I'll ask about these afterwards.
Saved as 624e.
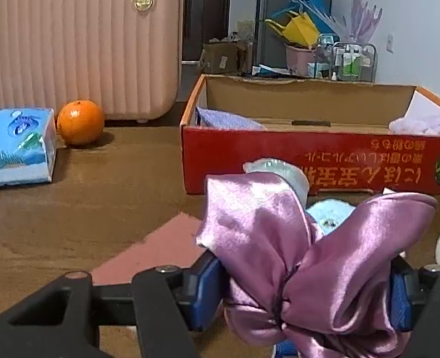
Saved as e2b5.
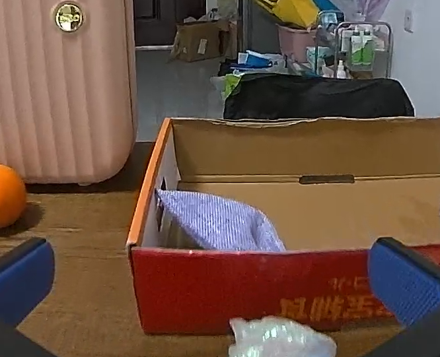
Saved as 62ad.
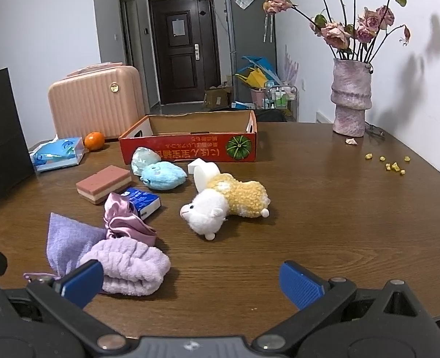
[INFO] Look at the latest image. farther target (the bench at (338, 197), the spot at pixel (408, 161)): the spot at pixel (408, 161)
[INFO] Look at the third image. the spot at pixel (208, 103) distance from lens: 451.7 centimetres
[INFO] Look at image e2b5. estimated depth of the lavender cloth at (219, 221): 34.8 centimetres
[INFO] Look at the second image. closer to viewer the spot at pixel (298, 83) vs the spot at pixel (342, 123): the spot at pixel (342, 123)
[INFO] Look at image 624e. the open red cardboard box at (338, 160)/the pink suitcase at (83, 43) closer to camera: the open red cardboard box
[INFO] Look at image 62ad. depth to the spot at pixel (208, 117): 81.6 centimetres
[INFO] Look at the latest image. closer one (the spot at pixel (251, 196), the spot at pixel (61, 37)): the spot at pixel (251, 196)
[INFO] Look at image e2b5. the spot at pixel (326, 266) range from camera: 28.4 centimetres
